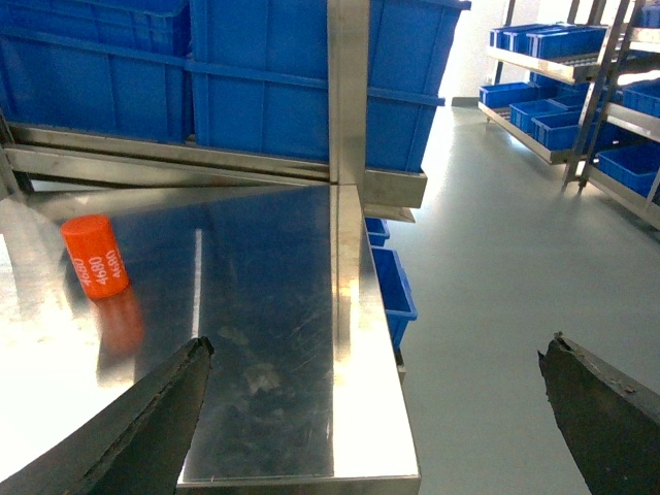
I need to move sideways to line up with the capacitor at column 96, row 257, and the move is 10.8 in to the left.
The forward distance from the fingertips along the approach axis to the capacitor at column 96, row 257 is 11.8 in.
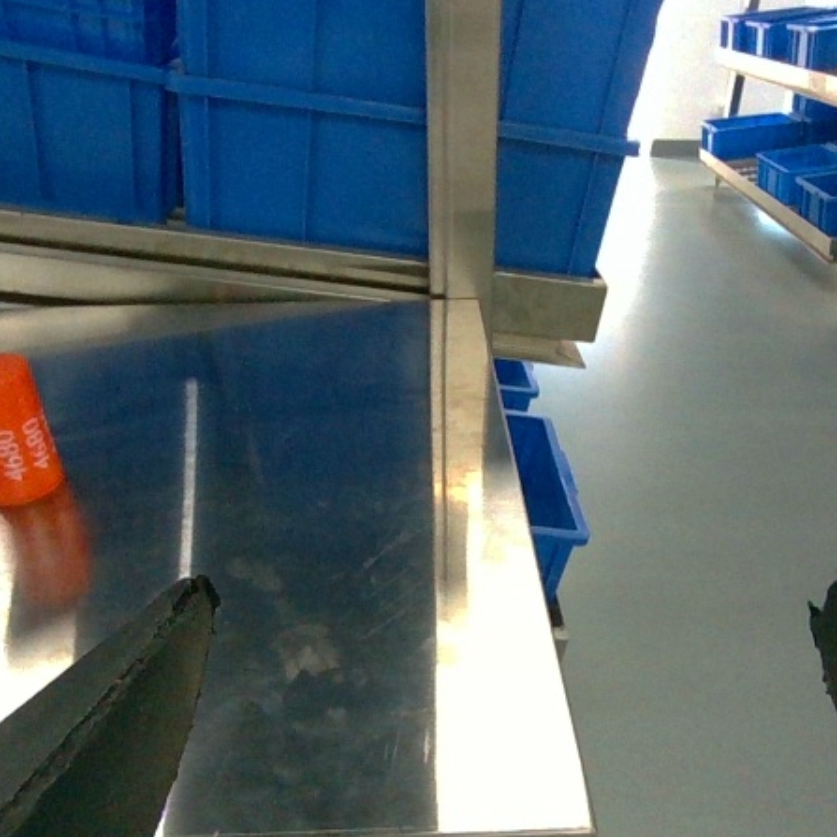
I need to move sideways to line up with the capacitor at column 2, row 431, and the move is 10.9 in to the left.
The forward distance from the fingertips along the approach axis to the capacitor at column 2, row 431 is 11.7 in.
